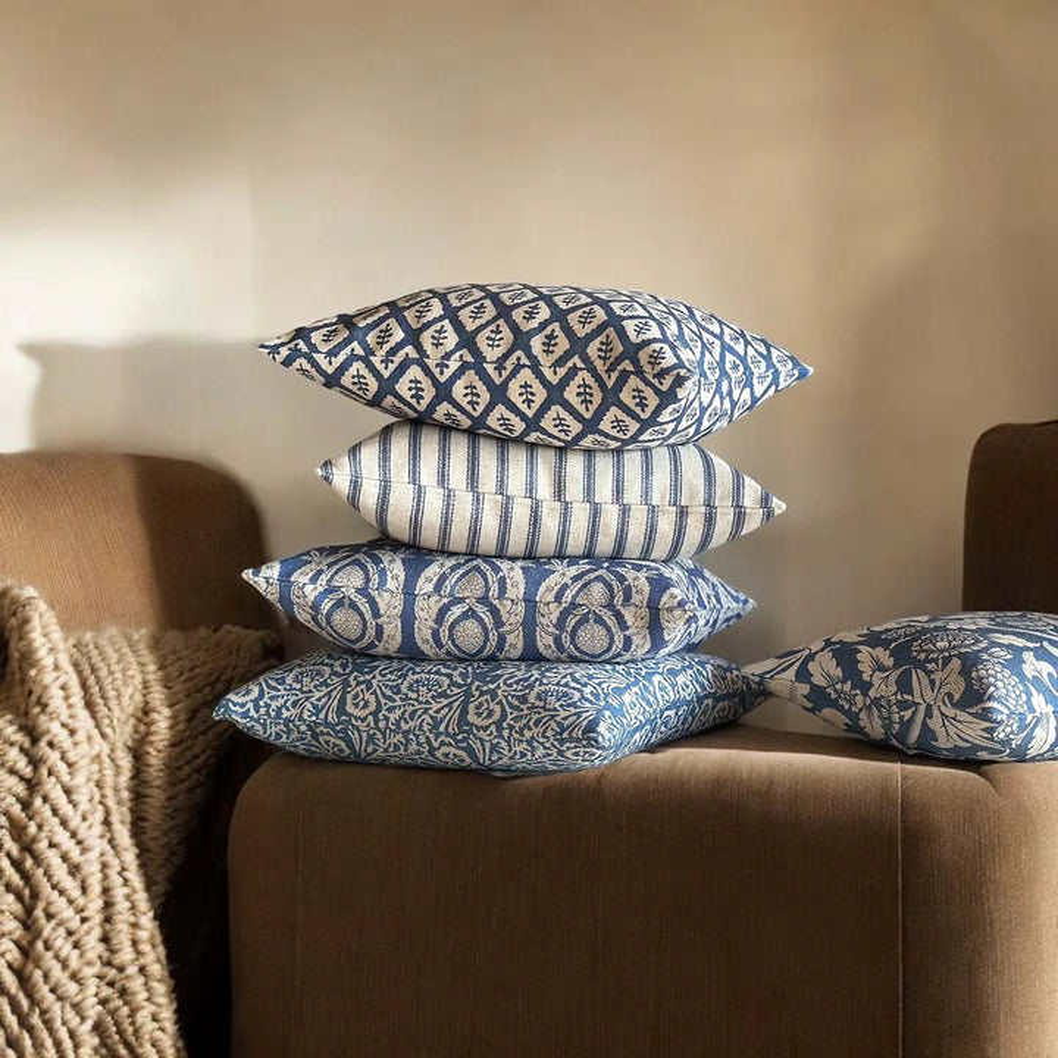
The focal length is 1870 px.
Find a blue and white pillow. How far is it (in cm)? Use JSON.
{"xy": [542, 362], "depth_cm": 172.9}
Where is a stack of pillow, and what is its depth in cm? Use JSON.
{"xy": [522, 531], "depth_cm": 175.5}
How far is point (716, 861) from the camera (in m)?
1.520
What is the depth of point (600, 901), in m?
1.546
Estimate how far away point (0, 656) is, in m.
1.743
